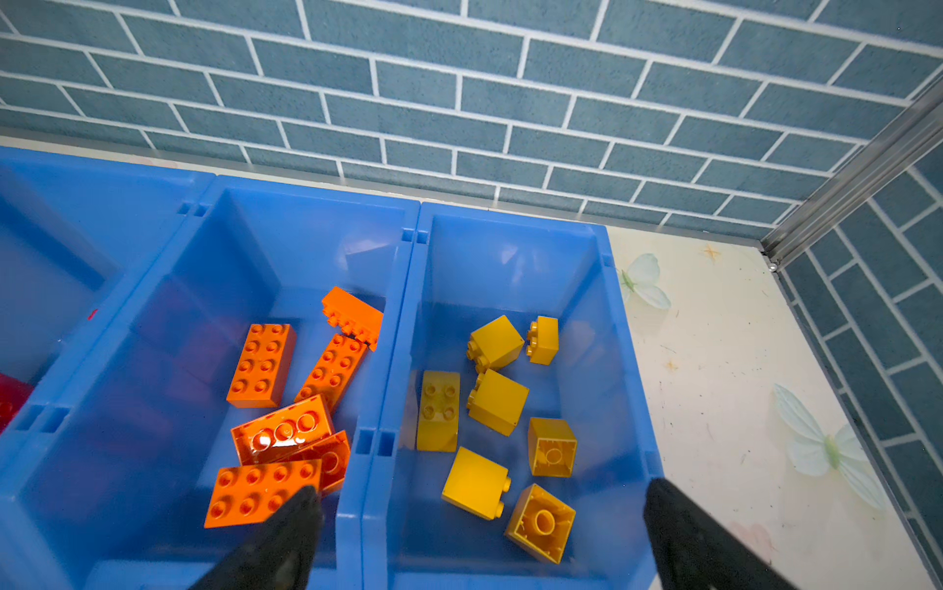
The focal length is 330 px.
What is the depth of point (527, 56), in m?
0.336
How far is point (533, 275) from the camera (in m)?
0.306
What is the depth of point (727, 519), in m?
0.278
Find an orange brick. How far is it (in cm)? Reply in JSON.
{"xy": [260, 377], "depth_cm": 26.4}
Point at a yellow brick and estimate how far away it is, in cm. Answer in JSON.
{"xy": [476, 484], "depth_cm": 23.7}
